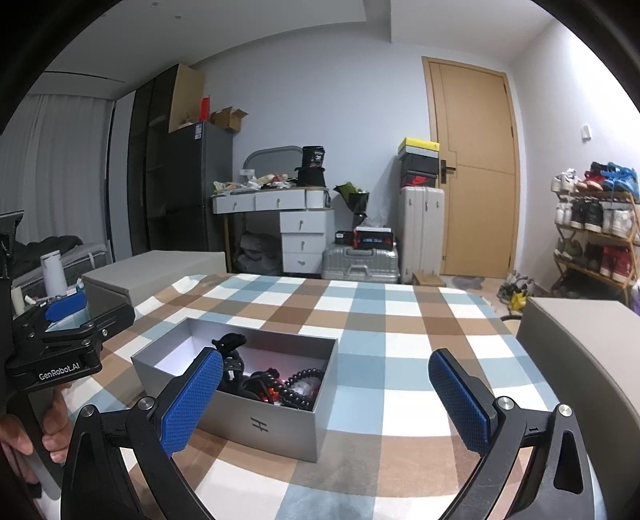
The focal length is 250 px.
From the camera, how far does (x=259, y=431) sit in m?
0.150

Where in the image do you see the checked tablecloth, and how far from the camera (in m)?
[380, 320], 0.390 m

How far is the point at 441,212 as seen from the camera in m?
1.464

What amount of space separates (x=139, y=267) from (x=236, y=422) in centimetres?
64.6

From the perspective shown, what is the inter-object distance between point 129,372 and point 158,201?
2.398 meters

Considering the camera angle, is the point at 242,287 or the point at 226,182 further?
the point at 226,182

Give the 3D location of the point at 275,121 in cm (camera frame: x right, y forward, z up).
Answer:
(-48.5, 193.5, 146.0)

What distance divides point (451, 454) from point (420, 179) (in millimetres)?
1711

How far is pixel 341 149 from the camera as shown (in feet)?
6.289

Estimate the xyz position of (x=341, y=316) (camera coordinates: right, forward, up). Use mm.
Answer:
(24, 409, -63)

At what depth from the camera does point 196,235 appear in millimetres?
1890

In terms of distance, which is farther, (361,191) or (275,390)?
(361,191)

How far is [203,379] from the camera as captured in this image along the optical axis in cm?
8.5

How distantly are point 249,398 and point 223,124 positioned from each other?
2.474m

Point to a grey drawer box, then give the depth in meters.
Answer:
[287,430], 0.143 meters

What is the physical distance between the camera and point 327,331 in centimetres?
36.0

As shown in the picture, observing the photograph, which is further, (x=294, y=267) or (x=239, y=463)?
(x=294, y=267)

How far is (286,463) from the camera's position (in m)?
0.151

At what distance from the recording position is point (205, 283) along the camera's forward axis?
21.82 inches
